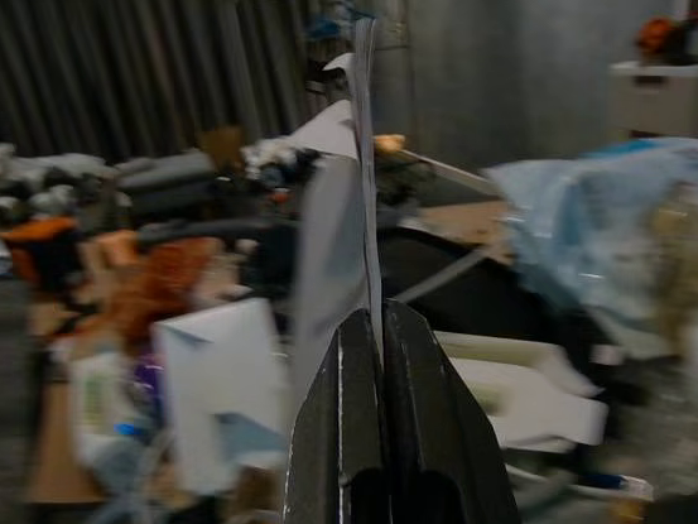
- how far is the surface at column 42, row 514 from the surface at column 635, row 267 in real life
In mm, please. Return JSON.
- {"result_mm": 356}
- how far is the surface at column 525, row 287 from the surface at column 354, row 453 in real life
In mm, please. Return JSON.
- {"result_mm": 277}
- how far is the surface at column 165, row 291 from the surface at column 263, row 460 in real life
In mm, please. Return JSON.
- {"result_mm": 241}
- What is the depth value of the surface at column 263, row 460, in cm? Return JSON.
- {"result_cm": 24.5}
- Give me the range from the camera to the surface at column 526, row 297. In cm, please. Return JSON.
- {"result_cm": 32.3}
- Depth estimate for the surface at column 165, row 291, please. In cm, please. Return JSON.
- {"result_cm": 44.3}
